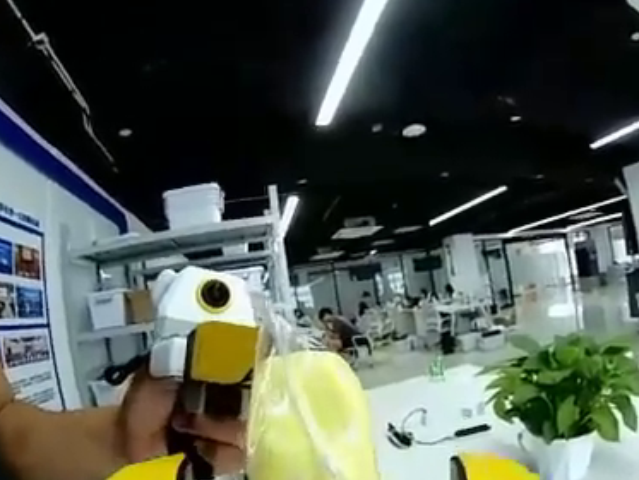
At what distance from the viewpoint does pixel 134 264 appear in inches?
126.66

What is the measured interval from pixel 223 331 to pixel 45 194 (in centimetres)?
244.9

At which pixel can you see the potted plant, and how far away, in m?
[564,391], 0.504 m

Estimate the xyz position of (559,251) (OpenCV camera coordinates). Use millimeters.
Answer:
(4023, 23, 5138)

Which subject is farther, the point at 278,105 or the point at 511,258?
the point at 511,258

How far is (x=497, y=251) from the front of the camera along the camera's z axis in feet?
18.58

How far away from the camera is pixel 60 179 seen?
2079 mm

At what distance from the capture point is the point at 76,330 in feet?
6.44

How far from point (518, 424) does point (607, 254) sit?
5475 millimetres

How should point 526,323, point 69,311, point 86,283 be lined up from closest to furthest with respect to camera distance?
point 69,311
point 86,283
point 526,323

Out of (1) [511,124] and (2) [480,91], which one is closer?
(2) [480,91]

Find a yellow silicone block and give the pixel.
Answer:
(312, 472)

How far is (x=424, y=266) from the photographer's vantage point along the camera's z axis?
19.741 feet

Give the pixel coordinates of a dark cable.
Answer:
[401, 436]

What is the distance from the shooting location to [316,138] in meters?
3.38

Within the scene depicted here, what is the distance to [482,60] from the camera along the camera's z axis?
2286mm

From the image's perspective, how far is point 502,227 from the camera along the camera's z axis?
5511 millimetres

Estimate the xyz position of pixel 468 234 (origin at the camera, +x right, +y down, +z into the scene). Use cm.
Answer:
(254.5, -16.8, 585.5)

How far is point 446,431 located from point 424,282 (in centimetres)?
520.4

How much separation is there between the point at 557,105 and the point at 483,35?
147.7 centimetres
